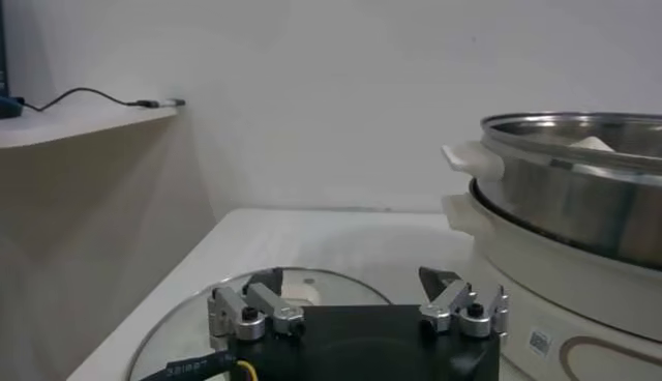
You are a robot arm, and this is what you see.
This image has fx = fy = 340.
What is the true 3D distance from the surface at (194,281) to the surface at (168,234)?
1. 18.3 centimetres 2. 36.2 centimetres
2. 36.2 centimetres
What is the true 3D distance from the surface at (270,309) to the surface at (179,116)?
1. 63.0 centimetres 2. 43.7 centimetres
1. 63.0 centimetres
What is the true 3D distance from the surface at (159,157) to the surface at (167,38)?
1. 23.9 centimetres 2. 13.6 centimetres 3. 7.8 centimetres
1. 23.9 centimetres
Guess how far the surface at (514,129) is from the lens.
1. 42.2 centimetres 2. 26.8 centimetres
1. 42.2 centimetres
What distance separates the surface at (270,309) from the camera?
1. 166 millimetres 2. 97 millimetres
1. 166 millimetres
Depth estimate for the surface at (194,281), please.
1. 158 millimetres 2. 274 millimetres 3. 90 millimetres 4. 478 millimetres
4. 478 millimetres
